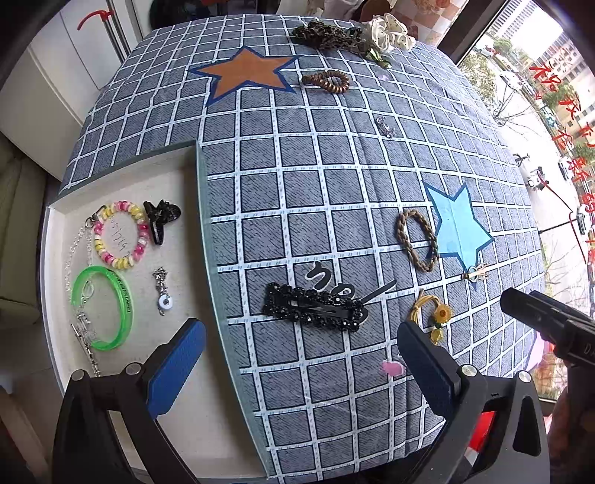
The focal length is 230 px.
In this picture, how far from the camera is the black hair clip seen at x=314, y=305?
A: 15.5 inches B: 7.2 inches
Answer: B
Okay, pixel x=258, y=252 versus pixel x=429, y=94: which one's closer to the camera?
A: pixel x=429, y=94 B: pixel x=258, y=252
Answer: B
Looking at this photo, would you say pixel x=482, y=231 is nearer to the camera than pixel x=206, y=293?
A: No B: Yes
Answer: A
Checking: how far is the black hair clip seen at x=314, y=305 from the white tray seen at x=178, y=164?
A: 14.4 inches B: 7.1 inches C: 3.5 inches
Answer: B
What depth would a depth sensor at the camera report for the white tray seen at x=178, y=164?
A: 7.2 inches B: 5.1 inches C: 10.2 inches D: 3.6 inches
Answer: A
